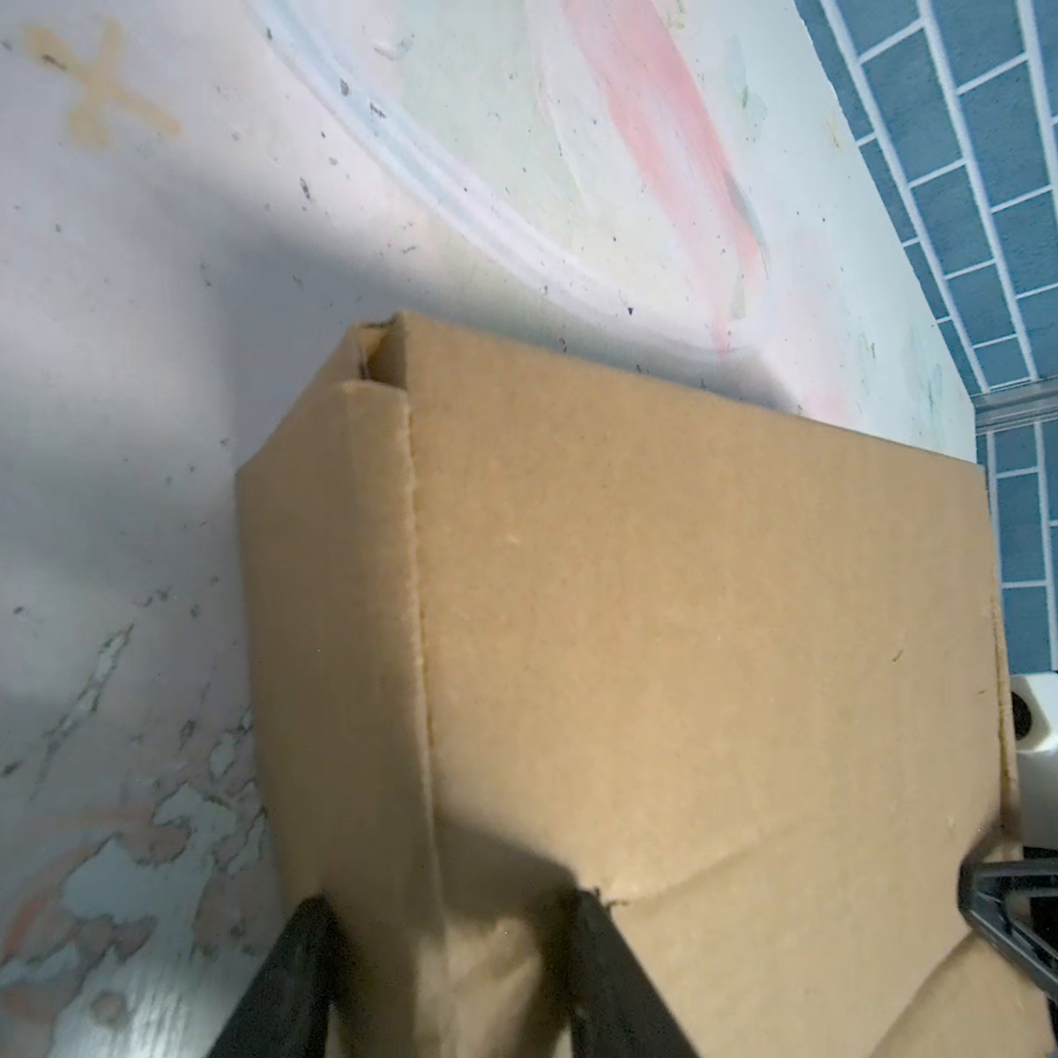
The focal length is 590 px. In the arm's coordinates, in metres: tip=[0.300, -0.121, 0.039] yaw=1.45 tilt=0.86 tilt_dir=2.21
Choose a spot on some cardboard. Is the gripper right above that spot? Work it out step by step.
Cardboard: pixel (626, 651)
Where the gripper would land: (436, 922)
Offset right in the image ≈ 0.032 m
Offset up in the image ≈ 0.039 m
Image right, in the arm's axes = (cos(yaw), sin(yaw)) = (cos(1.45), sin(1.45)) = (0.121, 0.993)
Image up, in the arm's axes = (-sin(yaw), cos(yaw)) = (-0.993, 0.121)
Move = offset right · image right + offset up · image up = 0.032 · (0.121, 0.993) + 0.039 · (-0.993, 0.121) = (-0.035, 0.036) m
New position = tip + move = (0.300, -0.121) + (-0.035, 0.036) = (0.265, -0.085) m
Distance to move = √((-0.035)² + 0.036²) = 0.050 m
Lined up (within 0.02 m)? 0.050 ≥ 0.02, so no
